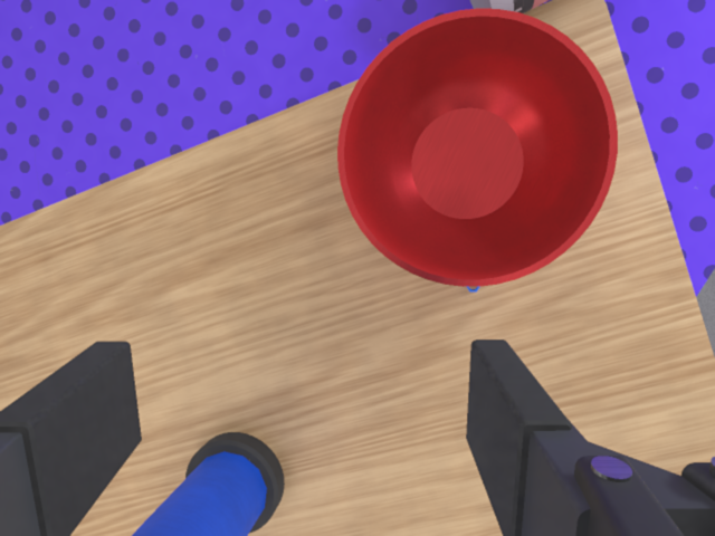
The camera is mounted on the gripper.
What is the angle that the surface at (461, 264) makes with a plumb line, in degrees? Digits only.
25
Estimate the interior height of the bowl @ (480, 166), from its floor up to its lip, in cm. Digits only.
7.2
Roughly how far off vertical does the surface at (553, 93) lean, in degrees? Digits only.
33
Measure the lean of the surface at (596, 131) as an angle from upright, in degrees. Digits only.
9
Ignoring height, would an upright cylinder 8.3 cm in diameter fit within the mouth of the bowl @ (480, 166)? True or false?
true
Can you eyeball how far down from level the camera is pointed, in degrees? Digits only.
78
